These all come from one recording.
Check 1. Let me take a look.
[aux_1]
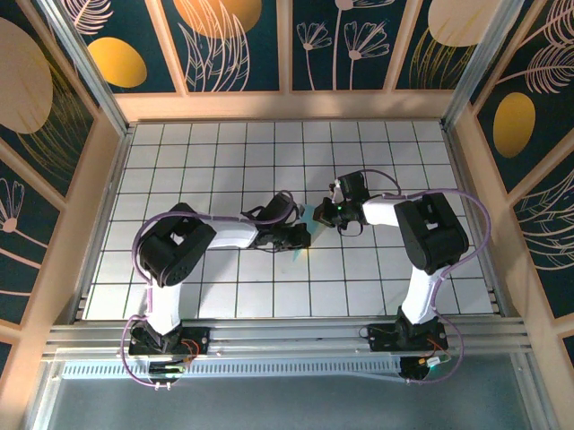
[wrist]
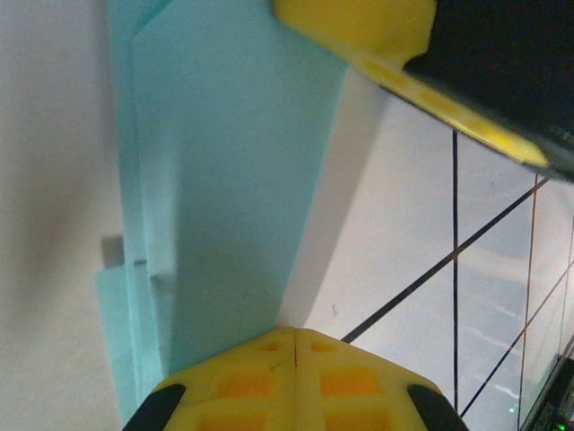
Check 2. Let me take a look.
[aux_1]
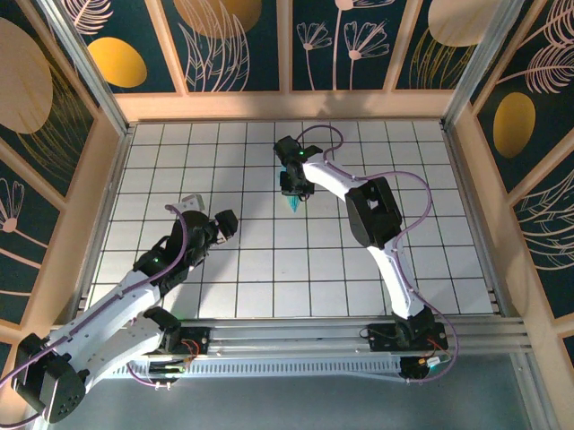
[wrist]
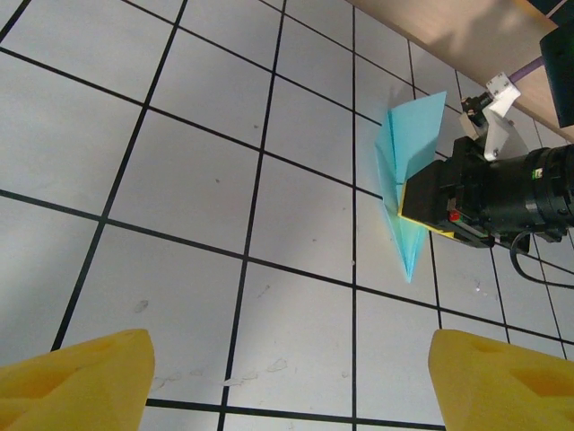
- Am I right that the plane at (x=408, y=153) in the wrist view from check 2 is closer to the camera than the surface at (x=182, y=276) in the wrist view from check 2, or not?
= Nope.
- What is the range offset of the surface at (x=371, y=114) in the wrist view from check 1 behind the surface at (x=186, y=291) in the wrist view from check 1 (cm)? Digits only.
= 3
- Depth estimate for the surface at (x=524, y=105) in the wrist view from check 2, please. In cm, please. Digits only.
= 64
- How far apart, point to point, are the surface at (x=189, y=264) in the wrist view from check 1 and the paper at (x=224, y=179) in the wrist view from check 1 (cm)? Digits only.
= 2
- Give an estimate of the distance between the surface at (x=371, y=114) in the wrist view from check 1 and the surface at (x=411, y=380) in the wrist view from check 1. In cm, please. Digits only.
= 7
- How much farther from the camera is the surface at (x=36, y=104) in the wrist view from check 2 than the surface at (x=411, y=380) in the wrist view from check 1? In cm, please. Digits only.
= 17
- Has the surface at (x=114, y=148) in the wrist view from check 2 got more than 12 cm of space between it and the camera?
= Yep.
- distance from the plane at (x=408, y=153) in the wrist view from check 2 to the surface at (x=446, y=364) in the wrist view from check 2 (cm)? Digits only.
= 32
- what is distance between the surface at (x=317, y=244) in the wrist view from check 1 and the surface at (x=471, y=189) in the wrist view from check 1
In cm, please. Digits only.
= 9
